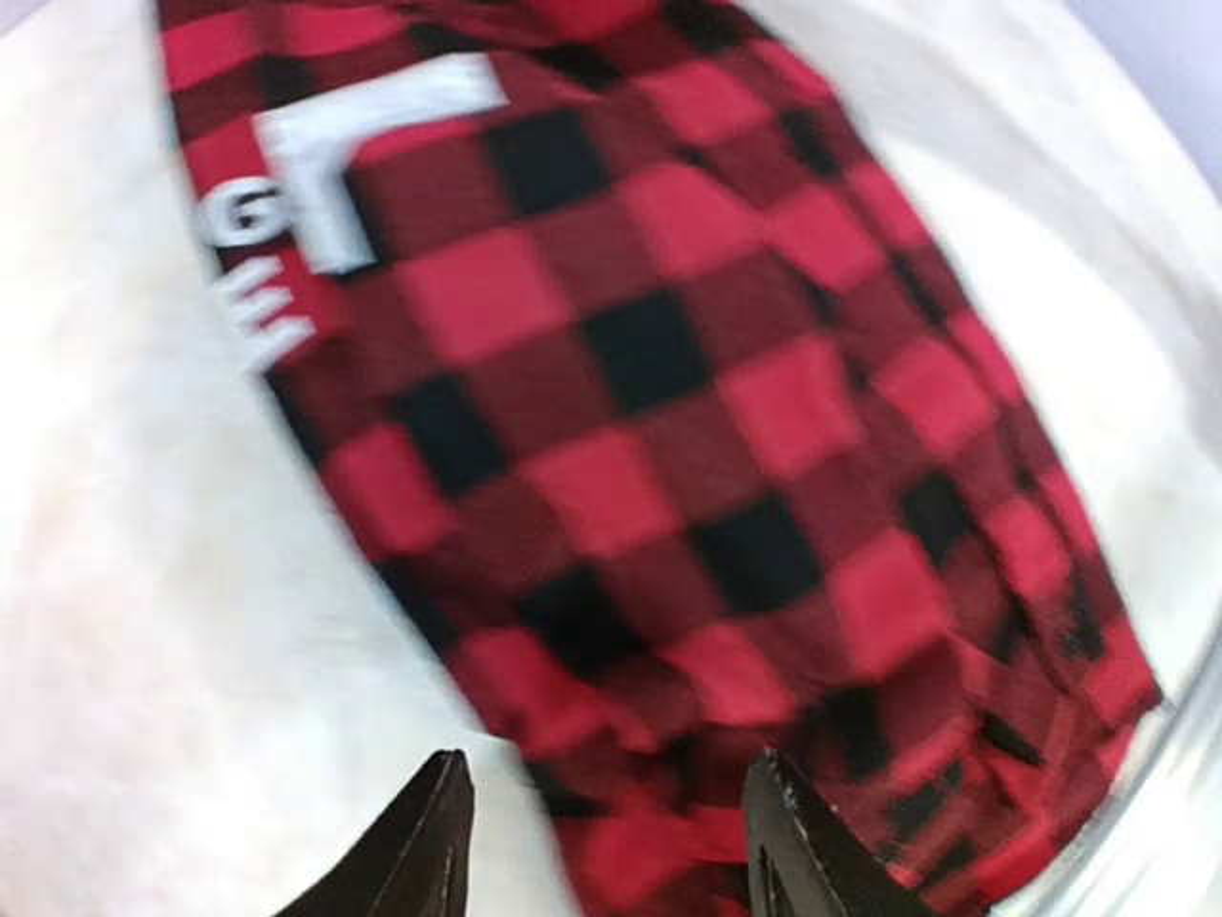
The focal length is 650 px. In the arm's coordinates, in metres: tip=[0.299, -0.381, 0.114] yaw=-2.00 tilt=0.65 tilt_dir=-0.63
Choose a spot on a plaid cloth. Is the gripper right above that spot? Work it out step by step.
Plaid cloth: at (669, 425)
Where the gripper would land: (561, 690)
Offset right in the picture ≈ 0.032 m
Offset up in the picture ≈ 0.081 m
Picture right, in the arm's axes = (cos(yaw), sin(yaw)) = (cos(-2.00), sin(-2.00)) = (-0.416, -0.909)
Picture up, in the arm's axes = (-sin(yaw), cos(yaw)) = (0.909, -0.416)
Move = offset right × picture right + offset up × picture up = 0.032 × (-0.416, -0.909) + 0.081 × (0.909, -0.416) = (0.060, -0.063) m
New position = tip + move = (0.299, -0.381) + (0.060, -0.063) = (0.359, -0.444) m
Length of the move = √(0.060² + (-0.063)²) = 0.087 m
Lined up (within 0.02 m)? 0.087 ≥ 0.02, so no
